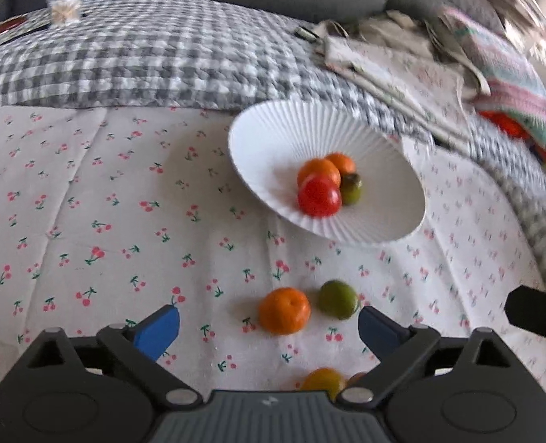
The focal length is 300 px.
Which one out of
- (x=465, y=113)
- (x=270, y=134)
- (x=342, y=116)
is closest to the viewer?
(x=270, y=134)

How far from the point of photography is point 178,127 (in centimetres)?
31.9

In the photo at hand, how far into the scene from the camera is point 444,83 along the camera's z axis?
493 mm

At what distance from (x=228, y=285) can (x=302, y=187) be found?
0.098 metres

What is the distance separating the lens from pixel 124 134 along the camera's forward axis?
29.8cm

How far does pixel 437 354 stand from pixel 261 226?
7.68 inches

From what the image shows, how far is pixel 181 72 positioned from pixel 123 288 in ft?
0.888

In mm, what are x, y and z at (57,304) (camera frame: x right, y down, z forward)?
(-158, 58, 171)

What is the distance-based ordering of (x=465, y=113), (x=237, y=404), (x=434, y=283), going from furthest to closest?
1. (x=465, y=113)
2. (x=434, y=283)
3. (x=237, y=404)

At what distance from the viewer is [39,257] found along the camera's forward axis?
0.187 m

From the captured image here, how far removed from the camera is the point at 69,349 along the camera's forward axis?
68 mm

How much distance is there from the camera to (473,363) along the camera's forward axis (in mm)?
62

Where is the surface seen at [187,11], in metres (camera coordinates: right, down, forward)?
(-0.177, -0.448, 0.499)

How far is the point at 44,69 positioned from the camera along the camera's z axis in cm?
27.0

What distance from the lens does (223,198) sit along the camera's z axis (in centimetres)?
26.8

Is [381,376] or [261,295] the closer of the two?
[381,376]

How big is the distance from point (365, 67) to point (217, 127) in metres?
0.282

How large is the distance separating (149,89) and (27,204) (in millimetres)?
197

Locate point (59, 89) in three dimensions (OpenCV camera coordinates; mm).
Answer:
(-272, -176, 283)

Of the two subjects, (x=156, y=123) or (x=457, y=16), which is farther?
(x=457, y=16)

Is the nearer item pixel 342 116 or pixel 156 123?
pixel 156 123

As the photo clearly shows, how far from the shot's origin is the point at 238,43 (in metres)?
0.374

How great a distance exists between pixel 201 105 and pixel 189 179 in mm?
118
